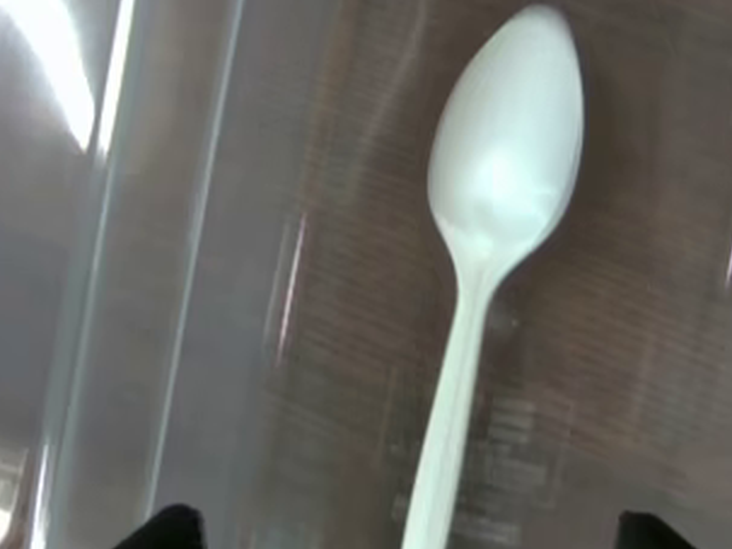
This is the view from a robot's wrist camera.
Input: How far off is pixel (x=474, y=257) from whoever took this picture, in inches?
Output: 7.6
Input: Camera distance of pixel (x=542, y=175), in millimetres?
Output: 186
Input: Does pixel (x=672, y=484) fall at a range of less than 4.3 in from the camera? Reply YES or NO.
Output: NO
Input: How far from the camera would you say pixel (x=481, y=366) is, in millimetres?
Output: 210
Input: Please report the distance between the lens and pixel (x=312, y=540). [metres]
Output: 0.220
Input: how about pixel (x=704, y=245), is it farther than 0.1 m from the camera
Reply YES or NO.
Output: YES
